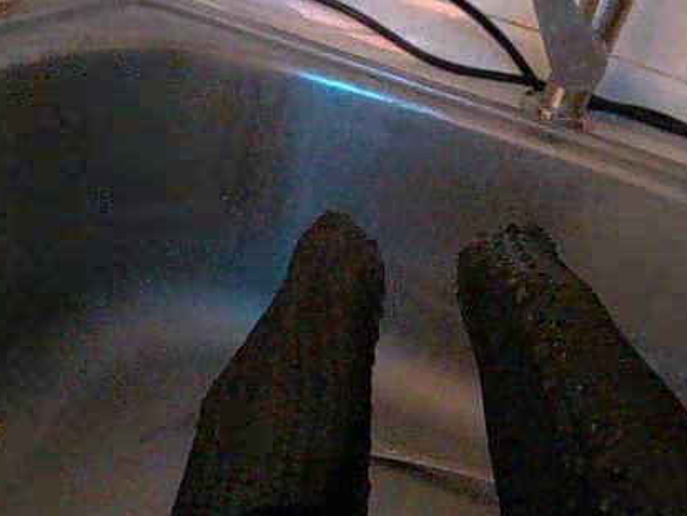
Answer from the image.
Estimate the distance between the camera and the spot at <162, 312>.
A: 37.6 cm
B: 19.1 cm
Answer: A
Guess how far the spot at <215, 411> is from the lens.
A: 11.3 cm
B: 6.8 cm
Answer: B
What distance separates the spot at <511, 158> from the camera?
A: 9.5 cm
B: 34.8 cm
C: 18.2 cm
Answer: B
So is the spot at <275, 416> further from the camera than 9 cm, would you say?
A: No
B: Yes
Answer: A
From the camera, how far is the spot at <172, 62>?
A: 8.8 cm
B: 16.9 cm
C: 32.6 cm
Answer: C
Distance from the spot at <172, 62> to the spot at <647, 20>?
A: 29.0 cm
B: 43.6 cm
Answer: A
